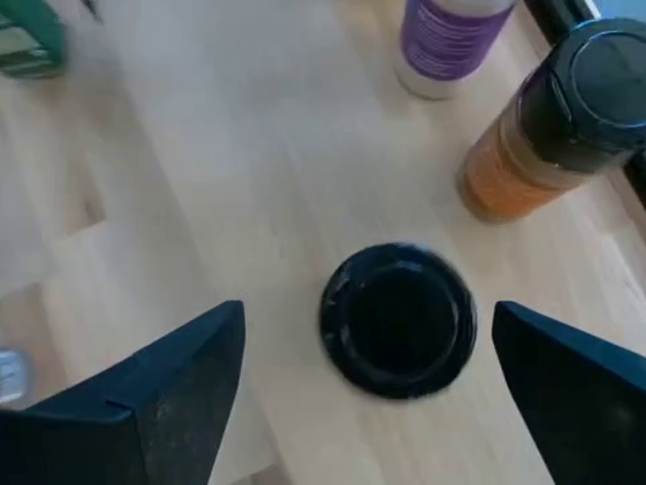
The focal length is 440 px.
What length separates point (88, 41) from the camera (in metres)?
0.30

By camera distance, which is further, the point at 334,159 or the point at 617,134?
the point at 334,159

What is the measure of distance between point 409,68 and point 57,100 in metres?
0.24

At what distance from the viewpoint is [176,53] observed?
251 millimetres

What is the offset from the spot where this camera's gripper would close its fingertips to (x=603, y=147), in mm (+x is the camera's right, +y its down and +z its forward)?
(73, -48, 21)

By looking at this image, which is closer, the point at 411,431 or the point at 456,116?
the point at 411,431

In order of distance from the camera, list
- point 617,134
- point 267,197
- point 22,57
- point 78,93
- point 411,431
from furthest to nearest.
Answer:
1. point 78,93
2. point 22,57
3. point 267,197
4. point 411,431
5. point 617,134

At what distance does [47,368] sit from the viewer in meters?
0.27

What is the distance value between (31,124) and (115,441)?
0.31m

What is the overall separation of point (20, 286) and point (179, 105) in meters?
0.15

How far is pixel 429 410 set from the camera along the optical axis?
214mm

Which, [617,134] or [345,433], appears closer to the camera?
[617,134]

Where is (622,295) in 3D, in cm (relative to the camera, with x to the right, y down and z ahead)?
(18.4, 3.3, 26.3)

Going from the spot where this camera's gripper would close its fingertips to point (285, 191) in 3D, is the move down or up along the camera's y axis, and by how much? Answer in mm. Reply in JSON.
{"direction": "up", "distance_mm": 46}

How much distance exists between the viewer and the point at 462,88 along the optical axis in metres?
0.23

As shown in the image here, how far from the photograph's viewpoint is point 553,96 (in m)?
0.13

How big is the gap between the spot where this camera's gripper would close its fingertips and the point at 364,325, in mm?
14

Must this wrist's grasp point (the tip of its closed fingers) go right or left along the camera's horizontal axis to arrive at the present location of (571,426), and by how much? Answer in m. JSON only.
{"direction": "right", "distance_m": 0.032}

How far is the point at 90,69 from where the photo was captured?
0.30 m

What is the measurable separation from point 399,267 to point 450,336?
0.02 metres

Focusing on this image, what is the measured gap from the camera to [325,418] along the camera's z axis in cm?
21.6

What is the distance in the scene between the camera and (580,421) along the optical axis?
7.4 centimetres

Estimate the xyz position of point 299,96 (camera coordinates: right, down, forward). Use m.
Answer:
(-0.013, -0.081, 0.244)

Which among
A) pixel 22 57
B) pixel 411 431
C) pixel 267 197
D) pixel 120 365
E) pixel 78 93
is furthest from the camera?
pixel 78 93

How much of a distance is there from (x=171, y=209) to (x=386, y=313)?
0.20 metres

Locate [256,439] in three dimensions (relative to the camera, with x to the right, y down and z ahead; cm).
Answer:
(-3.9, 11.6, 25.6)
